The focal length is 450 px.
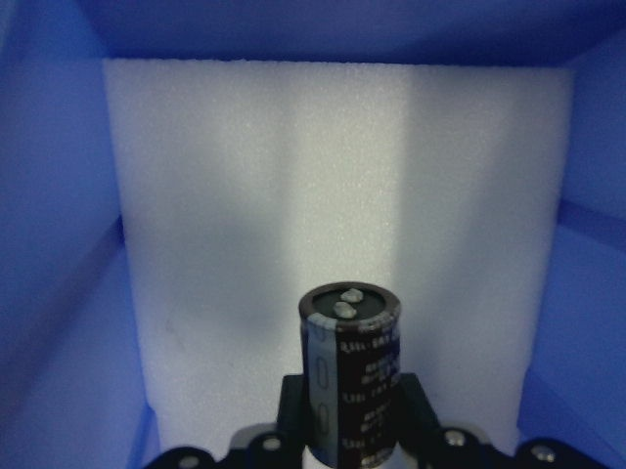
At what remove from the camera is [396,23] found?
165 millimetres

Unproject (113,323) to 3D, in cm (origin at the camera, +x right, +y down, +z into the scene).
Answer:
(-8.3, 3.7, 18.3)

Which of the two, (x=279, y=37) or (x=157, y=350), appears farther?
(x=157, y=350)

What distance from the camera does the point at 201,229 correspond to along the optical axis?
0.647 ft

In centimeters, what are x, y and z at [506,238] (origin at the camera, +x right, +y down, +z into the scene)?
(9.3, 0.4, 22.4)

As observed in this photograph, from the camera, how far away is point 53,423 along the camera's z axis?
5.36 inches

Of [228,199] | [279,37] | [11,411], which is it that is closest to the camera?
[11,411]

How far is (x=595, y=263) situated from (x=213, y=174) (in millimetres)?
169

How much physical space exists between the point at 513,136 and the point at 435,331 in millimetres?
103

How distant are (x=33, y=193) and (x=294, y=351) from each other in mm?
137

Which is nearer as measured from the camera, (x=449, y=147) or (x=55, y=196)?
(x=55, y=196)

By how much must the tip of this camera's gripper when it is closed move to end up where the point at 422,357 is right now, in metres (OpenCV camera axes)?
(0.043, 0.006, 0.077)

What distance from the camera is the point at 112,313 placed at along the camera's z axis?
0.596 feet

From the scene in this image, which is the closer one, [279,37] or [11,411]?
[11,411]

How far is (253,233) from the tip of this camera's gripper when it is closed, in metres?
0.083

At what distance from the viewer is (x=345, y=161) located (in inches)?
7.84

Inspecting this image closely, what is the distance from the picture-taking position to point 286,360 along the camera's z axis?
224 mm

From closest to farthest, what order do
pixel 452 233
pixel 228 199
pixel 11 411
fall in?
pixel 11 411 < pixel 228 199 < pixel 452 233

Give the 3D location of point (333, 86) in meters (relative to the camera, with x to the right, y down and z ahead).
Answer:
(0.006, -0.061, 0.189)

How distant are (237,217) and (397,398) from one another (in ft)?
0.332

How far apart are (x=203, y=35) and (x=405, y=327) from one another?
6.36 inches

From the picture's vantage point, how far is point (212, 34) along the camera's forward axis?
0.165 meters

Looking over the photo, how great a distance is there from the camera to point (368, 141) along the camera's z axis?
7.80 inches

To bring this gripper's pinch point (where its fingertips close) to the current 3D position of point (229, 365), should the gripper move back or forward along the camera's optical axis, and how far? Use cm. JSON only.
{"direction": "forward", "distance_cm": 6.0}

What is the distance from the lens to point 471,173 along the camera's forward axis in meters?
0.210

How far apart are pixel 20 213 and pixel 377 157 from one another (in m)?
0.136

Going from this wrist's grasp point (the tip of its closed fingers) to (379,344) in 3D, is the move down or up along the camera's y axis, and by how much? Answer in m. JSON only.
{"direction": "up", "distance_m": 0.027}
